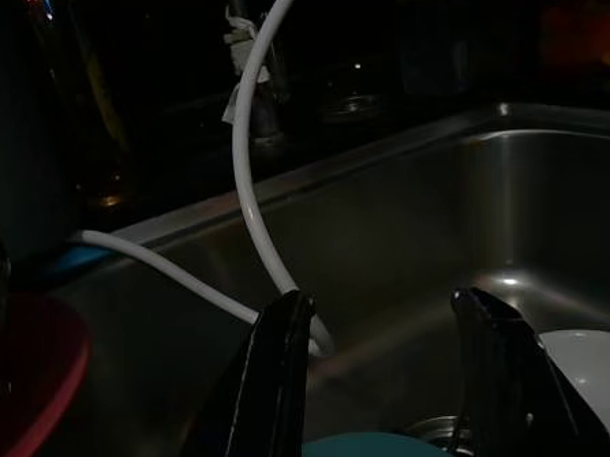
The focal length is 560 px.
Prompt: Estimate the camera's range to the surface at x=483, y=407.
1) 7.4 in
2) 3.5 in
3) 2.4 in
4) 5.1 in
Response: 2) 3.5 in

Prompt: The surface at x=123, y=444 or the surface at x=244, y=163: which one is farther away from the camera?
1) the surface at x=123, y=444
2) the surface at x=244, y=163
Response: 1) the surface at x=123, y=444

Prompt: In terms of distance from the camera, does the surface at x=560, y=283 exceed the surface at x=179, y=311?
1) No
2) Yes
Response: 2) Yes

